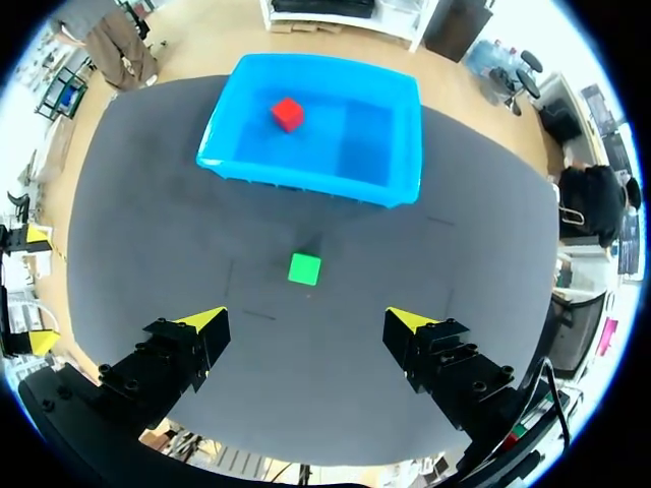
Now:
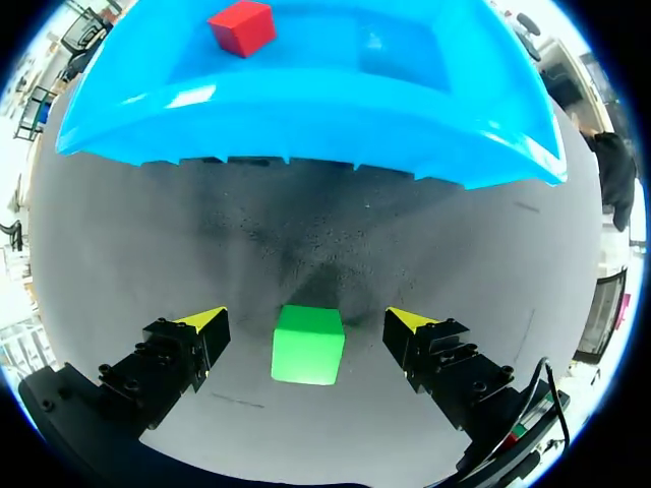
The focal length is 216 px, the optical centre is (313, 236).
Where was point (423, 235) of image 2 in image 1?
[363, 228]
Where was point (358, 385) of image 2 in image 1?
[330, 305]
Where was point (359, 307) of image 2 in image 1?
[331, 257]
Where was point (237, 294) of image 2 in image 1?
[277, 247]
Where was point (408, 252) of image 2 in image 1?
[355, 235]
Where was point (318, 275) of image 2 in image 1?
[315, 240]
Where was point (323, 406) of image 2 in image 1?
[310, 318]
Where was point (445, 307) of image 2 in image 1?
[376, 266]
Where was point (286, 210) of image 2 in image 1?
[304, 212]
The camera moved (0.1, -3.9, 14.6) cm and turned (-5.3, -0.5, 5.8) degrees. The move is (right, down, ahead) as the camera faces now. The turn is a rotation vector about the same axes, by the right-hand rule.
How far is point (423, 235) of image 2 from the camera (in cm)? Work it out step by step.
Same point in image 1: (363, 228)
Lens distortion: too large to triangulate
Depth ≈ 10.6 cm
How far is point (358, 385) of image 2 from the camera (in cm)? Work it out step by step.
Same point in image 1: (330, 305)
Lens distortion: too large to triangulate
Depth ≈ 11.2 cm
